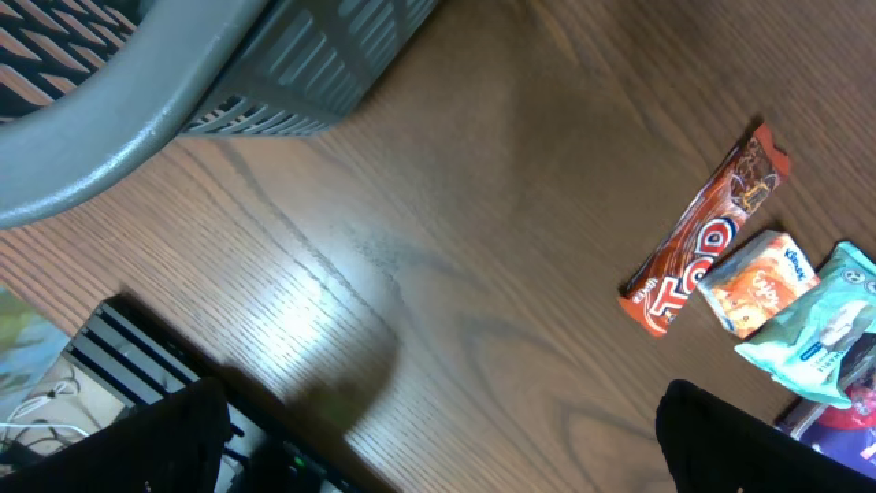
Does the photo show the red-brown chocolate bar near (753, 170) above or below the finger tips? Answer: In the photo, the red-brown chocolate bar near (753, 170) is above the finger tips.
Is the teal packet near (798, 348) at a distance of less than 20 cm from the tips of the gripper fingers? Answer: no
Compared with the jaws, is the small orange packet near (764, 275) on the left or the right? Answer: Going by the photo, right.
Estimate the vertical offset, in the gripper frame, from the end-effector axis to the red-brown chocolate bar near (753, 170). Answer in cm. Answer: It's 2.3 cm down in the gripper's frame.
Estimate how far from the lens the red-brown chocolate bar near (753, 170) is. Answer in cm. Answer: About 33.6 cm from the camera.
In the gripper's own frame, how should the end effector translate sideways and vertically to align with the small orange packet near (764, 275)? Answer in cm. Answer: The gripper should go 24.5 cm right and 9.4 cm down.
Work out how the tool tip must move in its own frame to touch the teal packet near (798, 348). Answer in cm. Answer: In the end effector's own frame, reaching the teal packet near (798, 348) takes a move of 27.4 cm right, 14.5 cm down and 19.8 cm forward.
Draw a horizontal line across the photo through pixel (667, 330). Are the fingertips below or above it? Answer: In the photo, the fingertips are below pixel (667, 330).
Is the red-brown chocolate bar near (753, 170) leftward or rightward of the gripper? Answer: From what I can see, right.
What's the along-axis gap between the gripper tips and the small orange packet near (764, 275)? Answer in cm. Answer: 22.0 cm more.
